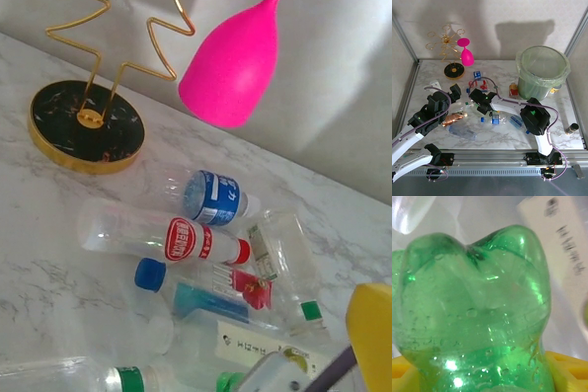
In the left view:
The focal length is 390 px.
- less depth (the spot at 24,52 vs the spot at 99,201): The spot at 99,201.
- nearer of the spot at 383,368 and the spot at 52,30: The spot at 383,368.
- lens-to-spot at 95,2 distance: 21 inches.
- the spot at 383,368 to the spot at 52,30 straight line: 23 inches.
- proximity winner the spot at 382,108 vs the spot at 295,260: The spot at 295,260.
